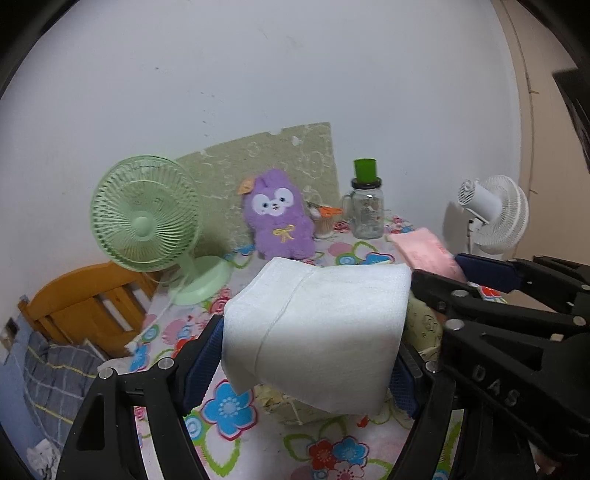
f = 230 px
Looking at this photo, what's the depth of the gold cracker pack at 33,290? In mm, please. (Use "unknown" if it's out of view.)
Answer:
unknown
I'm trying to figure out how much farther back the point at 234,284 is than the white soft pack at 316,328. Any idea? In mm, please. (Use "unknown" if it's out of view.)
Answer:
roughly 394mm
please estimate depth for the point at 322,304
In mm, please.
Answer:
roughly 97mm
